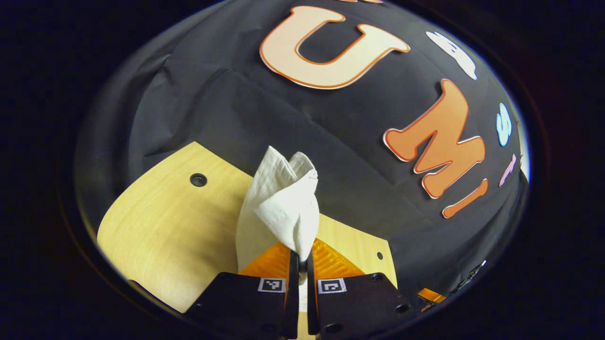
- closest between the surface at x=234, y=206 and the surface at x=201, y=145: The surface at x=234, y=206
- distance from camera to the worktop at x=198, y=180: 15 inches
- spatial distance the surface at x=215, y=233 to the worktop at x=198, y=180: 8 inches
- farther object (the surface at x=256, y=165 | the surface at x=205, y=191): The surface at x=256, y=165
